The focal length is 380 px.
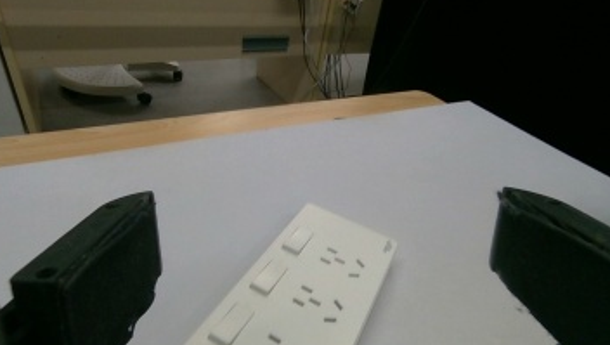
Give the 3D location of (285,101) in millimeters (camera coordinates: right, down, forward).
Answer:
(-114, -397, 2120)

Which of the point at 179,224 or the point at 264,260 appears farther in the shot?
the point at 179,224

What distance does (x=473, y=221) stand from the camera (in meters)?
0.392

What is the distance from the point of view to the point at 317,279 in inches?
10.39

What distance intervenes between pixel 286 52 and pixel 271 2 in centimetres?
23.6

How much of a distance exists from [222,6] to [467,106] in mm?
1131

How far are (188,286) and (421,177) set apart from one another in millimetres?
294

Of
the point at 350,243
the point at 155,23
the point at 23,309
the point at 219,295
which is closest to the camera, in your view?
the point at 23,309

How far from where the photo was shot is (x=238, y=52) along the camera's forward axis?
1604 mm

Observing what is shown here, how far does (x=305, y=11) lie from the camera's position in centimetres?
165.0

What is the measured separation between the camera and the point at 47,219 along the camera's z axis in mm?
301

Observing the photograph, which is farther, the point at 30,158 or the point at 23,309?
the point at 30,158

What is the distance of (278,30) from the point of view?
1640 millimetres

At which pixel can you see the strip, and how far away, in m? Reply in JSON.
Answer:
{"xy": [286, 314], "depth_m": 0.236}

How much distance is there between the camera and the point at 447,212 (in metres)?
0.398

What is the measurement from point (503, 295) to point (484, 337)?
0.170 ft

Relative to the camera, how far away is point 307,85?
1905mm

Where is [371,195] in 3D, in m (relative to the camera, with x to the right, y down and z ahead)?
(0.070, 0.024, 0.402)
